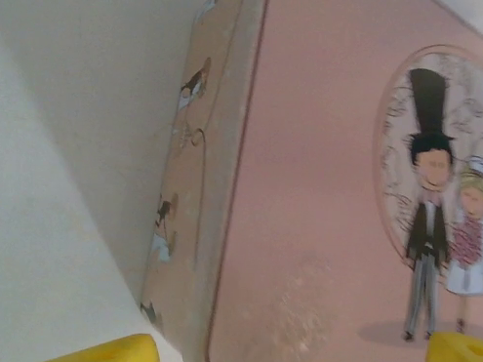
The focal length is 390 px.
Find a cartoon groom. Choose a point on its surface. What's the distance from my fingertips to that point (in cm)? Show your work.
Where the fingertips would meet: pixel (291, 352), depth ≈ 9.4 cm
Cartoon groom: pixel (426, 254), depth ≈ 17.4 cm
Forward = object depth - fingertip depth = 17.4 - 9.4 = 8.0 cm
Right of the fingertips ≈ 6.3 cm
Down from the fingertips ≈ -1.5 cm
Straight-line distance = sqrt(forward^2 + right^2 + down^2) = sqrt(8.0^2 + 6.3^2 + (-1.5)^2) = 10.3 cm
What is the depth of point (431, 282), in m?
0.177
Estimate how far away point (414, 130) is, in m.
0.169
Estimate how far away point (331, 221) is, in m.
0.143
